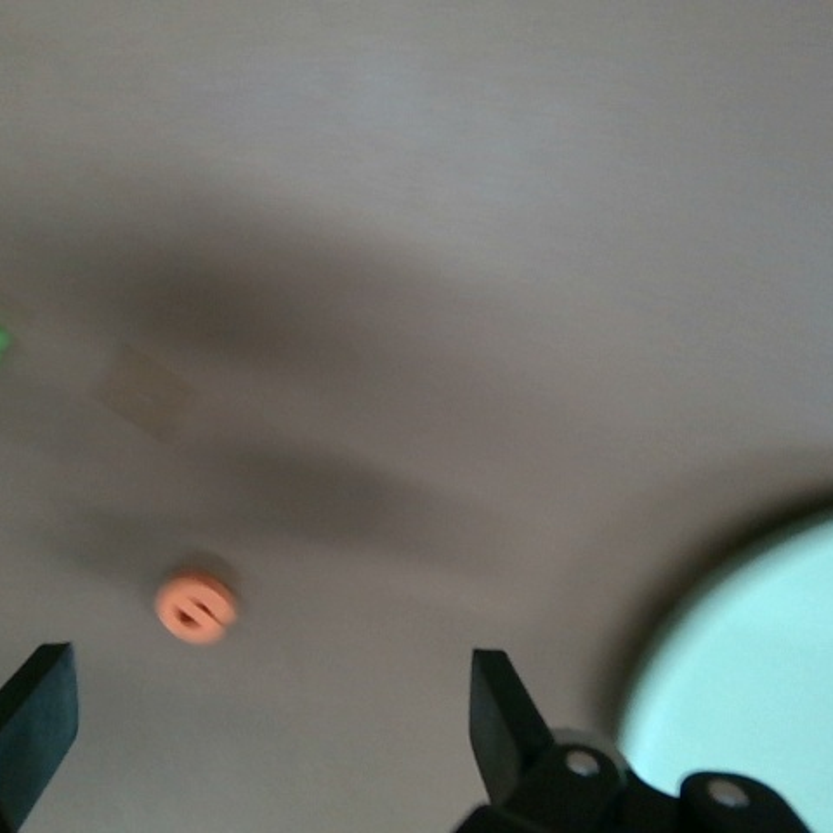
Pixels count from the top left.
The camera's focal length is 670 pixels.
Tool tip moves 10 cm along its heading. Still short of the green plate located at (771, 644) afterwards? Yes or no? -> no
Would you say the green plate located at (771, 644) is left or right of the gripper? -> right
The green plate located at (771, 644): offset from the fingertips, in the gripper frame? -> 18.0 cm to the right, then 3.5 cm down, then 8.1 cm forward
